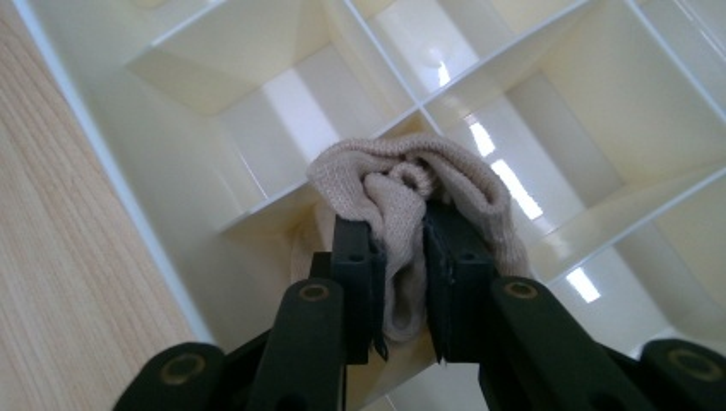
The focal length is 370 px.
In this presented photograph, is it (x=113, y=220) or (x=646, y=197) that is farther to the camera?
(x=113, y=220)

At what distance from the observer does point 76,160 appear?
157 mm

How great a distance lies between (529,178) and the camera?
14.3 cm

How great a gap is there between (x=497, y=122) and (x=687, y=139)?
0.191ft

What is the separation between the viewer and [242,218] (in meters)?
0.109

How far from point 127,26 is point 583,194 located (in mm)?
182

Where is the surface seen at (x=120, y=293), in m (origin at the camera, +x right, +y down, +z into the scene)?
(-0.098, 0.036, 0.150)

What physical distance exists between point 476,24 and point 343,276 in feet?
0.423

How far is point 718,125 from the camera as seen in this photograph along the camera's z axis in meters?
0.098

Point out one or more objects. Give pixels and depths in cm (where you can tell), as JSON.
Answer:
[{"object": "beige sock", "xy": [411, 182]}, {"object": "divided tray", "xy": [110, 163], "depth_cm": 7.3}]

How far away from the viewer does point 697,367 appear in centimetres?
5.2

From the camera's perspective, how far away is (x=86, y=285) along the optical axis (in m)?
0.151

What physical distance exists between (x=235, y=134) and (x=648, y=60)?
0.142m

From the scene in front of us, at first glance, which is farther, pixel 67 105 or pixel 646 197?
pixel 67 105

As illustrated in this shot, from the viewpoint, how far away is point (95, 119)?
2.98 inches

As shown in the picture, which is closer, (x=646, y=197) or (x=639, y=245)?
(x=646, y=197)

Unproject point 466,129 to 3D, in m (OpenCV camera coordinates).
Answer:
(0.041, -0.030, 0.146)

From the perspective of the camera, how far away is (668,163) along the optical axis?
0.118 metres
